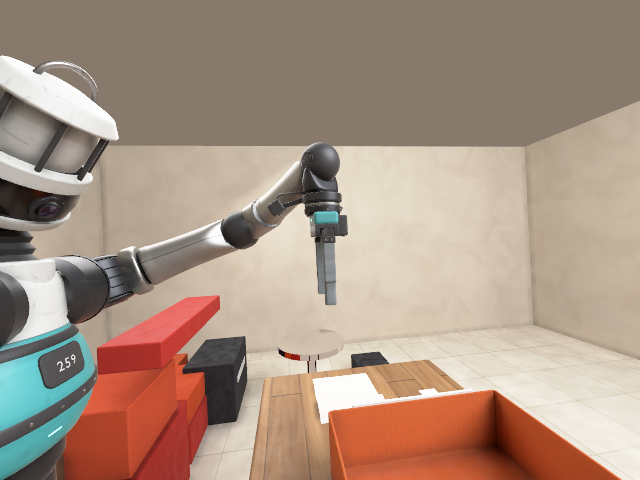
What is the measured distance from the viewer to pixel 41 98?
28.7 centimetres

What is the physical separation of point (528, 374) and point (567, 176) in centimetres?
228.1

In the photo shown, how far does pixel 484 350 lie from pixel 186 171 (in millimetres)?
3819

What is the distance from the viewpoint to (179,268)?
0.559 metres

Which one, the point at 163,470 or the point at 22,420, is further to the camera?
the point at 163,470

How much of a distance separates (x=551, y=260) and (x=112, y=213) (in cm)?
516.2

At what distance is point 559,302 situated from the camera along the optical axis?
10.371 feet

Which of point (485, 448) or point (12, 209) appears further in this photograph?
point (485, 448)

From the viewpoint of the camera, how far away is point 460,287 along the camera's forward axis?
3375mm

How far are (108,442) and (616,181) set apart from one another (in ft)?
13.891

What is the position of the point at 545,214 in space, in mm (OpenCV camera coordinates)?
(2833, -320, 3281)

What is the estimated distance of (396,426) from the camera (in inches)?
20.56

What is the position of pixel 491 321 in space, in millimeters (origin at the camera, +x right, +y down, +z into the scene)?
(2252, 1070, 3429)

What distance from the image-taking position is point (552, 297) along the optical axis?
324.2cm

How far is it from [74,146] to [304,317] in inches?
116.56

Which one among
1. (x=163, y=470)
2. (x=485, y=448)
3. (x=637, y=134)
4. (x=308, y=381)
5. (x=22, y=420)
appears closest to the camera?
(x=22, y=420)

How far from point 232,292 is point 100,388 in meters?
1.891

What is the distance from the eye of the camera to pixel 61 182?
0.334 meters

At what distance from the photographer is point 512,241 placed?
3.481 m

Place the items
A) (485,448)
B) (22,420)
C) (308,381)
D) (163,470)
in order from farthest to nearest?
(163,470) > (308,381) > (485,448) > (22,420)

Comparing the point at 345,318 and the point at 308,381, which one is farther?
the point at 345,318

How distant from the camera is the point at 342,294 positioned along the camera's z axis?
3.166 meters

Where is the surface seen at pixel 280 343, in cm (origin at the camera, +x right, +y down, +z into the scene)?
(-29.1, 76.2, 192.3)
